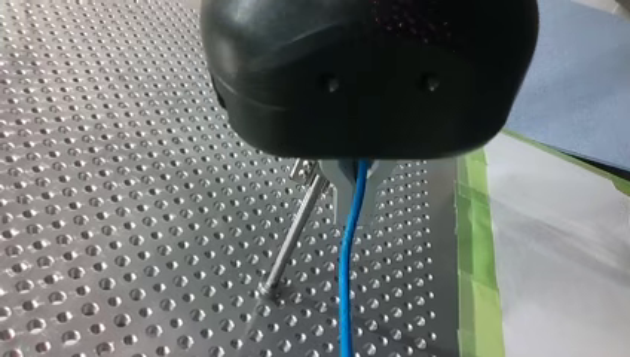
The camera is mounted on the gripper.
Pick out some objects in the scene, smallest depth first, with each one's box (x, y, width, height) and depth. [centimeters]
metal rod: [260, 174, 68, 122]; 25.9 cm
green tape: [456, 150, 49, 207]; 38.6 cm

